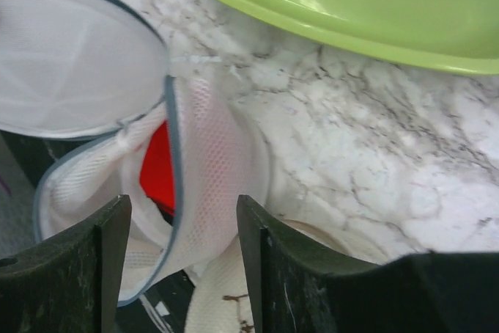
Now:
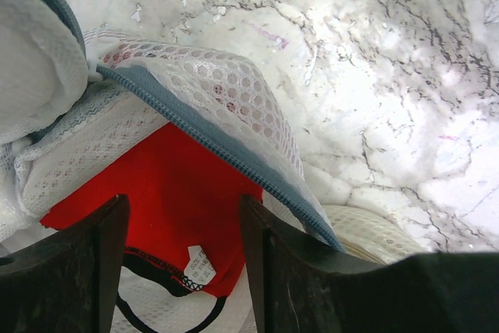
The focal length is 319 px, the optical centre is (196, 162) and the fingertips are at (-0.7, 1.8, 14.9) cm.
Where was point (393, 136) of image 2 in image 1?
[373, 178]
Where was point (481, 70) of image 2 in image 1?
[430, 136]
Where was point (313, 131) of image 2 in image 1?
[315, 169]
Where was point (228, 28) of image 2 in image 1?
[263, 102]
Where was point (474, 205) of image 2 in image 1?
[455, 248]
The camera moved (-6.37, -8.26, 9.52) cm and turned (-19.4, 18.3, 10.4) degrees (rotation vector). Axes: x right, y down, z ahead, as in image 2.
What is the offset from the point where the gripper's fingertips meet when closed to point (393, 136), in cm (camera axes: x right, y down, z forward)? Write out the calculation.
Match in image 1: (373, 178)
Lens distortion: small
Without the rotation = (373, 178) rotated by (19.4, -18.3, -10.4) degrees = (252, 49)
Parallax in x = 252 - 393 = -141 px
Pixels from centre = 252 - 196 = 56 px
Depth = (focal length × move right - pixels from centre × move ahead) / parallax = (319 × (-6.37) - 56 × 9.52) / (-141) = (-2032.03 - 533.12) / (-141) = -2565.15 / (-141) = 18.2 cm
Right of the camera ≈ 11.4 cm
Down from the camera ≈ -1.5 cm
Offset = (right, down, depth) - fingertips = (11.4, -1.5, 18.2) - (-0.7, 1.8, 14.9) = (12.1, -3.3, 3.3) cm
If I closed now, would that point be between the fingertips? no
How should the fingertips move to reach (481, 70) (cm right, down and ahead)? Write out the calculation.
Match in image 1: (430, 136)
Lens distortion: small
Without the rotation = (430, 136) rotated by (19.4, -18.3, -10.4) degrees = (297, 1)
Parallax in x = 297 - 481 = -184 px
Pixels from centre = 297 - 196 = 101 px
Depth = (focal length × move right - pixels from centre × move ahead) / parallax = (319 × (-6.37) - 101 × 9.52) / (-184) = (-2032.03 - 961.52) / (-184) = -2993.55 / (-184) = 16.3 cm
Right of the camera ≈ 14.8 cm
Down from the camera ≈ -4.7 cm
Offset = (right, down, depth) - fingertips = (14.8, -4.7, 16.3) - (-0.7, 1.8, 14.9) = (15.5, -6.5, 1.4) cm
If I closed now, would that point be between the fingertips? no
